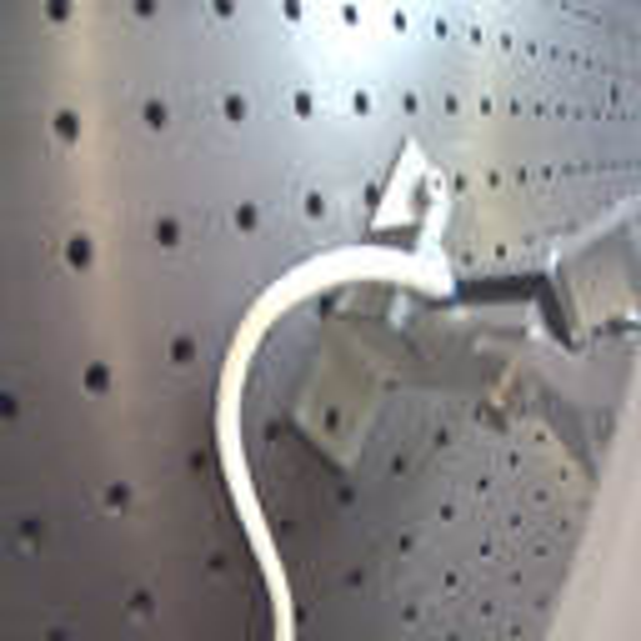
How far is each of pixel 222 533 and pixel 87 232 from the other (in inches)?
2.82

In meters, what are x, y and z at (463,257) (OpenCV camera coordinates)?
(0.056, -0.020, 0.209)

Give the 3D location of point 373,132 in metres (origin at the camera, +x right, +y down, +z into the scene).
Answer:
(0.016, -0.049, 0.173)

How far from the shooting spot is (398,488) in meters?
0.18

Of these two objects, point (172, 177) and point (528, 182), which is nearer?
point (172, 177)

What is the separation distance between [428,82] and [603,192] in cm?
16.2

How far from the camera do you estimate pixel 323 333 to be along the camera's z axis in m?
0.16

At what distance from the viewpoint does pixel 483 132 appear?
8.28 inches

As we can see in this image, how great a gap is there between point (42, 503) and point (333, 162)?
0.11 metres

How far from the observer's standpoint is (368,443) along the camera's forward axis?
17.4 centimetres

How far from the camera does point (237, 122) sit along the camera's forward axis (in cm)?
14.4

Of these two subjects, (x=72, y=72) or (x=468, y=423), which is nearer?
(x=72, y=72)

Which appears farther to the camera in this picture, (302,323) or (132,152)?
(302,323)

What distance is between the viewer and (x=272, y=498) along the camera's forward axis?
153 mm

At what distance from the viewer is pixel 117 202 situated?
12.3 cm

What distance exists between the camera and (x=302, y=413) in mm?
155

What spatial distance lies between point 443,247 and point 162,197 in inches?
4.26

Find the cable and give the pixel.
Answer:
[232,378]
